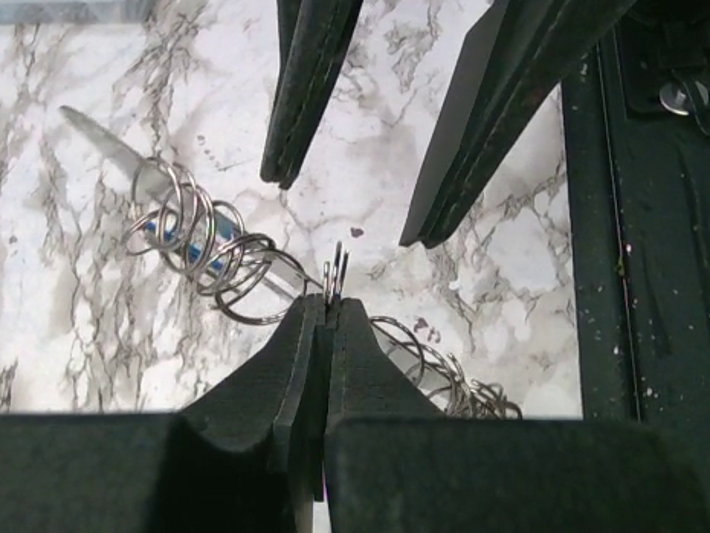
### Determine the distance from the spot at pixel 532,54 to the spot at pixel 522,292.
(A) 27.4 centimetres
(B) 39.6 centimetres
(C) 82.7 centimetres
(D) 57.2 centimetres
A

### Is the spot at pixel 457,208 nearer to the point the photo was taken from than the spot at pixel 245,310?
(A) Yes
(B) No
A

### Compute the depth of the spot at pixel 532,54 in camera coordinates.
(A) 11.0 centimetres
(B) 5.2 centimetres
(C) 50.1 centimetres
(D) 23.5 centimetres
A

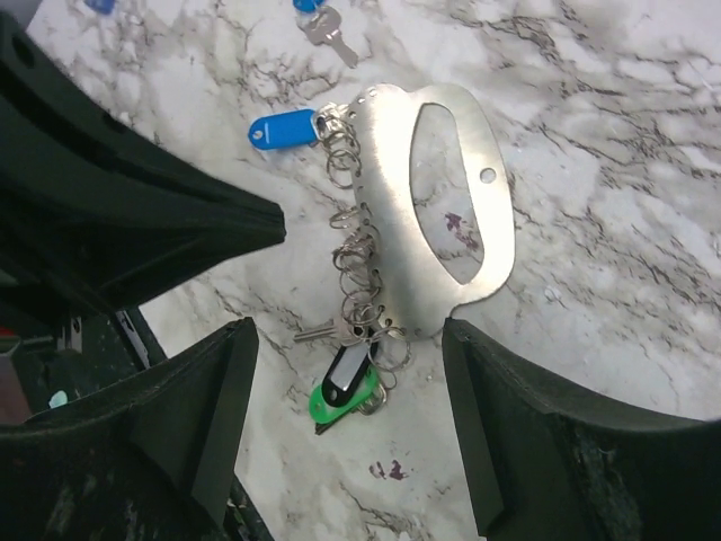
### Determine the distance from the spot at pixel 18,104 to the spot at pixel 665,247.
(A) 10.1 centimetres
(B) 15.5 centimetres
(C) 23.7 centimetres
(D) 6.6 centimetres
C

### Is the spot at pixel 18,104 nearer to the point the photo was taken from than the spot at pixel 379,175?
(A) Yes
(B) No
A

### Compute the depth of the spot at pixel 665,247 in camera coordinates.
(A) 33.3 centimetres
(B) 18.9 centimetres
B

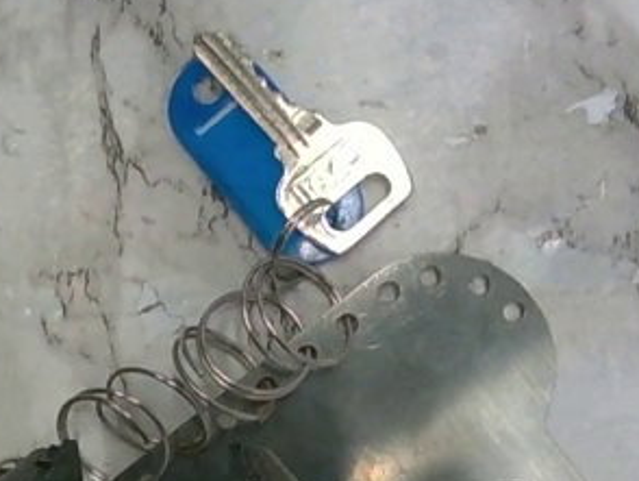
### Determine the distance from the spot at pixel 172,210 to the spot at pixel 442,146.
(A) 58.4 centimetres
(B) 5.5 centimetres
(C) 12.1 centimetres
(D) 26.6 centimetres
B

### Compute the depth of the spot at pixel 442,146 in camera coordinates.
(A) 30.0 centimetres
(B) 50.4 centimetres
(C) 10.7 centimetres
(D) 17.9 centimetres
D

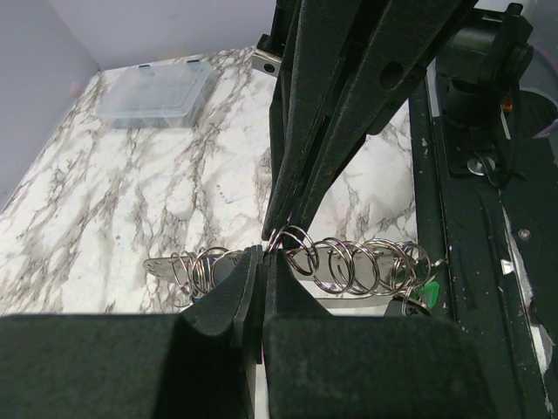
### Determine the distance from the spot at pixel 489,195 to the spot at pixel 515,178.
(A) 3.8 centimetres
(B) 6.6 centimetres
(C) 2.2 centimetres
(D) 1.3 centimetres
A

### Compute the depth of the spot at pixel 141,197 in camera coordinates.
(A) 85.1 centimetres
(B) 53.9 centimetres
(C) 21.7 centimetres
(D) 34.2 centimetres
B

